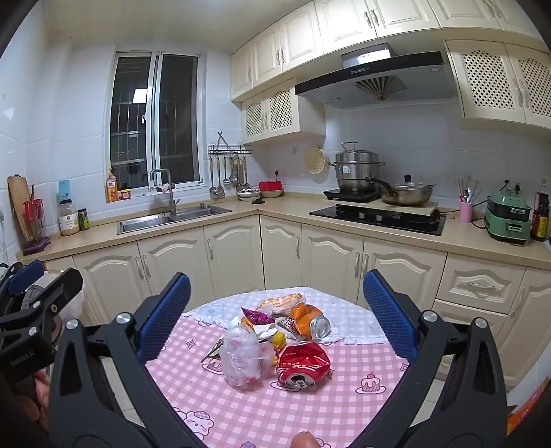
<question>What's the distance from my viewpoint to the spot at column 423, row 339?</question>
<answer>The range from the camera to the spot at column 423, row 339 is 2.2 inches.</answer>
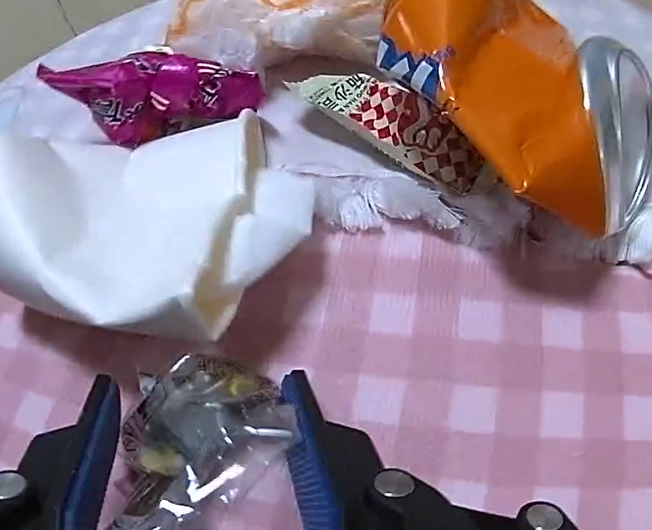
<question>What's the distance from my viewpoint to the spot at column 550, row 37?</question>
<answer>The range from the camera to the spot at column 550, row 37 is 5.9 inches.</answer>
